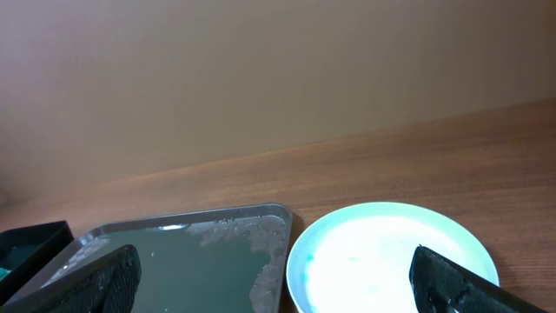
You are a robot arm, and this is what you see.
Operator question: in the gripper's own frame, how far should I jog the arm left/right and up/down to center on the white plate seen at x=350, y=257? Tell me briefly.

It's 8.3 centimeters to the right and 16.3 centimeters down.

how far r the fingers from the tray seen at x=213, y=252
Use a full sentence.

The gap between the jaw tips and the tray seen at x=213, y=252 is about 32.3 centimeters.

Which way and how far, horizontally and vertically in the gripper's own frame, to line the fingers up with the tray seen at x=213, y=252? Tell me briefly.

Go 8.8 centimeters to the left and 21.3 centimeters down.

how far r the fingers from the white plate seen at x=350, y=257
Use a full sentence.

The gap between the jaw tips and the white plate is about 24.7 centimeters.

